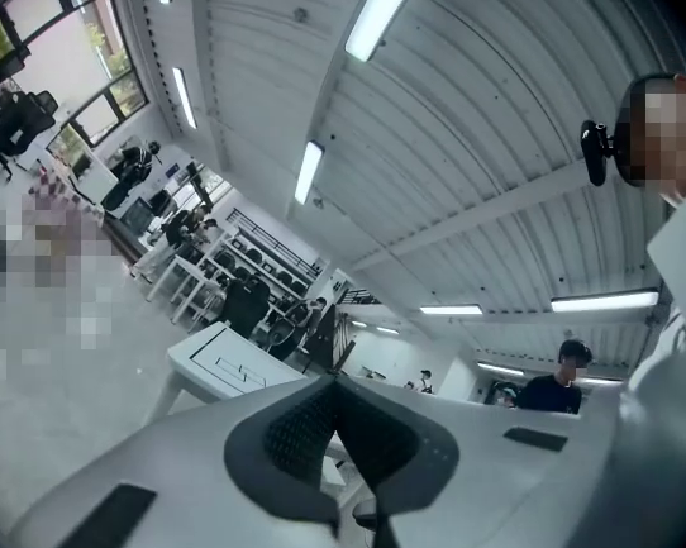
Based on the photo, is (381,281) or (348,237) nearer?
(348,237)

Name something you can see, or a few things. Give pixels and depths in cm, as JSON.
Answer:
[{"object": "ceiling", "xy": [462, 125], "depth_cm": 125.5}]

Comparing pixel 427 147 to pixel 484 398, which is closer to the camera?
pixel 427 147

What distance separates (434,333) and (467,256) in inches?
120.91

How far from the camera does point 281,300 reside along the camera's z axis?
351.4cm

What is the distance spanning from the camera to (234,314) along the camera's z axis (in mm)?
1632

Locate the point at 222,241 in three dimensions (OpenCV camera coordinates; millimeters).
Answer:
(-2246, -637, 3169)

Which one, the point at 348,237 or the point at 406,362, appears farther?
the point at 406,362

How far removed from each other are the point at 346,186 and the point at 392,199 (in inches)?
28.33

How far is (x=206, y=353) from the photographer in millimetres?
443

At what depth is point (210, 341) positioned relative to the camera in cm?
54.3

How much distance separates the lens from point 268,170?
315.5 cm

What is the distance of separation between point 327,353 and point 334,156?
5.462 meters

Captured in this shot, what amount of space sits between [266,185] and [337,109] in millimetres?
2471

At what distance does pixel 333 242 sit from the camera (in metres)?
4.287

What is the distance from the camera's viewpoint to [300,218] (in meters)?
4.146

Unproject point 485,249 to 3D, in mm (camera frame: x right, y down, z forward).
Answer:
(1818, -321, 2141)

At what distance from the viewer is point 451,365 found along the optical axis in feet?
12.949
